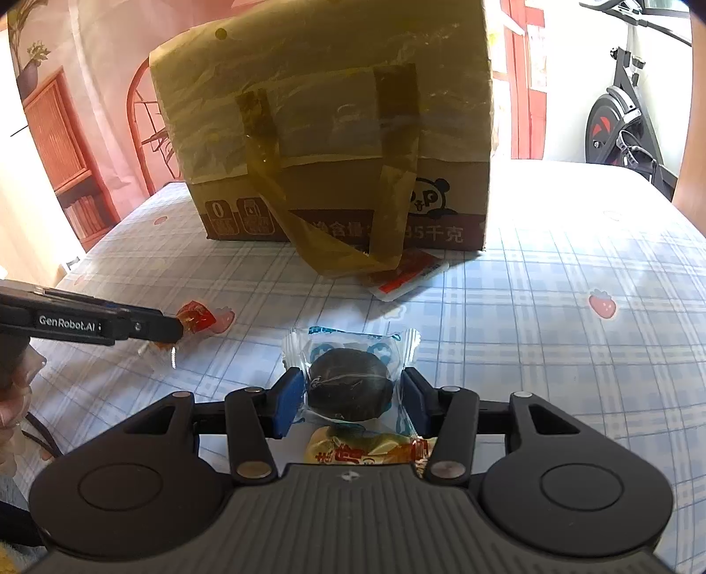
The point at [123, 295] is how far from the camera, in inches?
12.3 inches.
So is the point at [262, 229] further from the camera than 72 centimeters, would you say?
No.
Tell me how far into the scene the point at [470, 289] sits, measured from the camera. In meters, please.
0.229 meters.
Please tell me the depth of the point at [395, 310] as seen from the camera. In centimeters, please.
22.8 centimeters.
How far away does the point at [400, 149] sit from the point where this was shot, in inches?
8.3 inches.
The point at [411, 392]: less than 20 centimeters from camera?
Yes.
